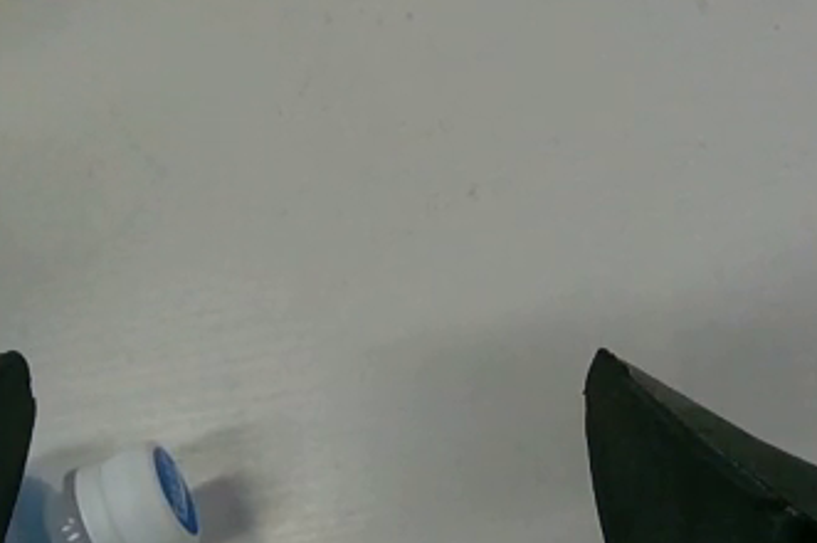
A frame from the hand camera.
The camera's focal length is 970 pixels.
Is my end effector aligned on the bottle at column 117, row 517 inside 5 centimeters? no
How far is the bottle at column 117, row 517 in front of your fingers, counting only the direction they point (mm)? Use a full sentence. Looking down the gripper's axis, the fingertips are behind the bottle at column 117, row 517 by 20 millimeters.
